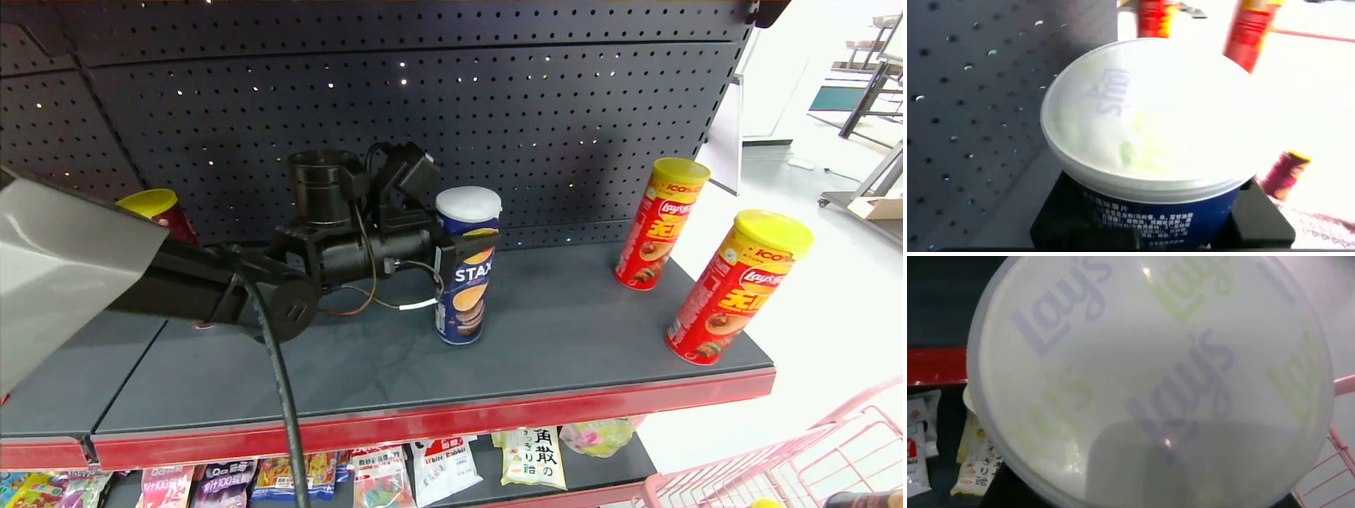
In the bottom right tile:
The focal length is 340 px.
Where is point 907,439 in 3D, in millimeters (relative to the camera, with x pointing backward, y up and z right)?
(-627, -113, -439)

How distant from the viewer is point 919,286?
0.380 metres

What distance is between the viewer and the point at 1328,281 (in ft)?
8.081

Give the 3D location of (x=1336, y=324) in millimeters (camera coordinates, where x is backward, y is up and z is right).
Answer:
(-2147, 332, 1189)

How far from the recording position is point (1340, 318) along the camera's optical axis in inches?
86.70

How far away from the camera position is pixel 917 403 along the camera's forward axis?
2.218 feet

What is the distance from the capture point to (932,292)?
14.77 inches

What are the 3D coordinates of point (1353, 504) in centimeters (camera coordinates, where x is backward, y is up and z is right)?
(-133.9, -45.2, 81.2)

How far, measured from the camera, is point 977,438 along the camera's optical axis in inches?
26.15

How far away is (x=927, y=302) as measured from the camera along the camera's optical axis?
1.180 ft

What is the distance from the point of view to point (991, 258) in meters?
0.438

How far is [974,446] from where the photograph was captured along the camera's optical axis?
2.137 ft

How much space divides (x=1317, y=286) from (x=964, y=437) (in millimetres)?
2464
